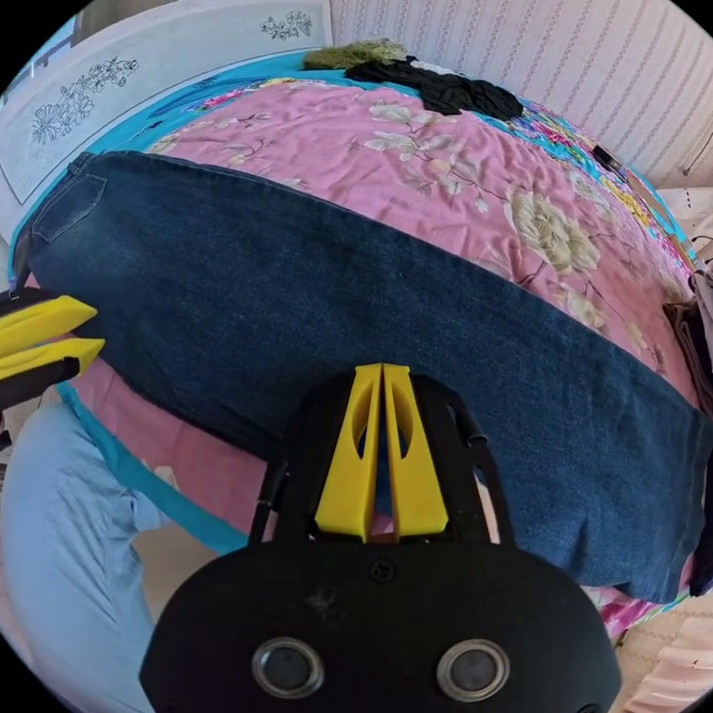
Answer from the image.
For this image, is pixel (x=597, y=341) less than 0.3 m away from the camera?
yes
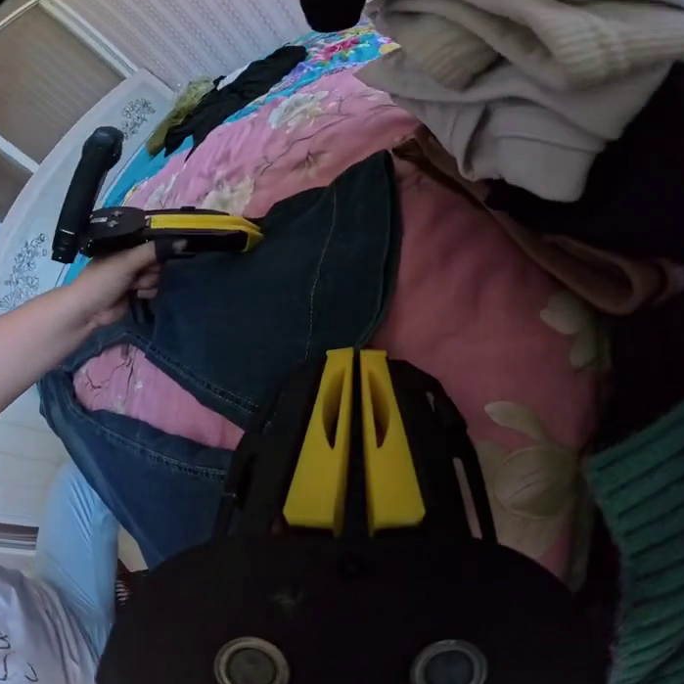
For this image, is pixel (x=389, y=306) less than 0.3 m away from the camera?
yes
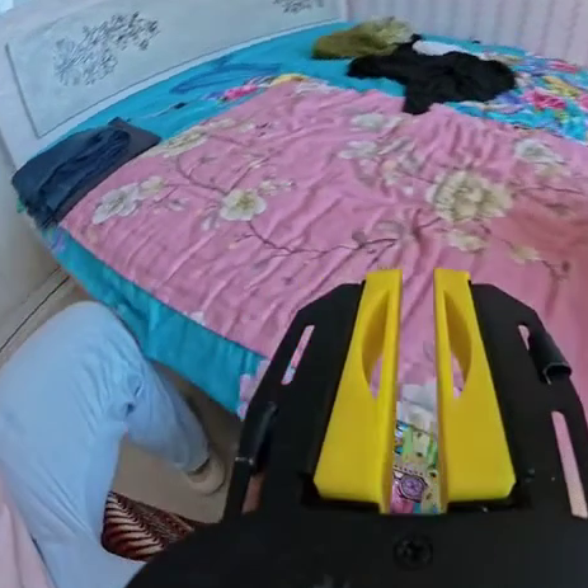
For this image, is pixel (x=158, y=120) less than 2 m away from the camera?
yes
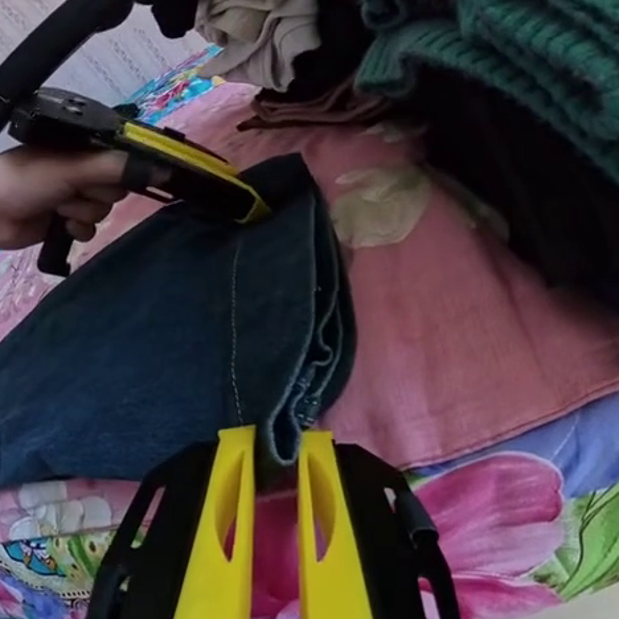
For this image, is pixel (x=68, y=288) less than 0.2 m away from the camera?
no
